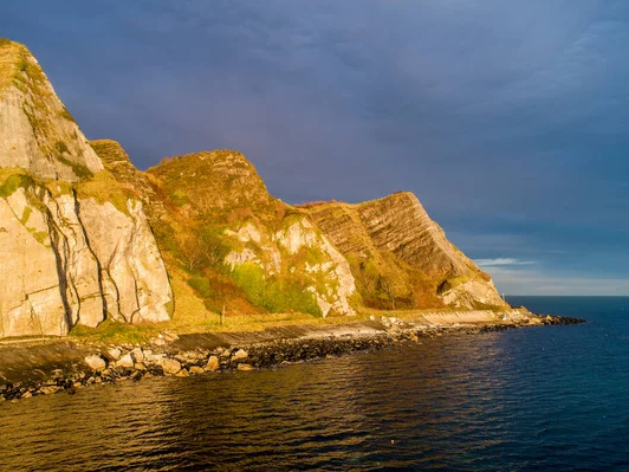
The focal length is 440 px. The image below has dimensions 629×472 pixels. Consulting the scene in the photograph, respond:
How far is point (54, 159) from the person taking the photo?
61.8m

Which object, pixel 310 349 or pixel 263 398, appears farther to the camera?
pixel 310 349

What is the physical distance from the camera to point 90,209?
2374 inches

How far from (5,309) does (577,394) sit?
185 ft

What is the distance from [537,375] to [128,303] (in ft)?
172

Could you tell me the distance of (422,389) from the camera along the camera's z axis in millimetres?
40097

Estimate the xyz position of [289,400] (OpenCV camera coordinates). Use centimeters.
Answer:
(-207, 1323, 3501)

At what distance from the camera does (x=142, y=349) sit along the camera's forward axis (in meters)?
51.0

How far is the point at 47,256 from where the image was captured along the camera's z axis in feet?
158

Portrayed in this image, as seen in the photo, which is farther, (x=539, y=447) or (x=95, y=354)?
(x=95, y=354)

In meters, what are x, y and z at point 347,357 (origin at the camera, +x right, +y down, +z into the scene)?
(4.25, 16.09, 57.72)

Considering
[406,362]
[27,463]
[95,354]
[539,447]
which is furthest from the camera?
[406,362]

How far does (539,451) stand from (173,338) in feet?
147

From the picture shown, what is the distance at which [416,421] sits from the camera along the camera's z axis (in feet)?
99.7

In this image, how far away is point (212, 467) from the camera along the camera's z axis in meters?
21.7

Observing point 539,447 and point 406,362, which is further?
point 406,362

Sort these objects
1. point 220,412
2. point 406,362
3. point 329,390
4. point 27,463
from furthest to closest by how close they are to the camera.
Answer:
1. point 406,362
2. point 329,390
3. point 220,412
4. point 27,463

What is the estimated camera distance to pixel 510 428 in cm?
2941

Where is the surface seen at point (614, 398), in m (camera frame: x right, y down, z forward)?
(26.16, 14.17, 39.06)

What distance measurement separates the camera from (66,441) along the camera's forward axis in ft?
80.2

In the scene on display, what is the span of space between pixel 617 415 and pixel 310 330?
4893cm

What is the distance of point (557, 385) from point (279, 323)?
43.7m

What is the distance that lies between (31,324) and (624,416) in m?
54.9
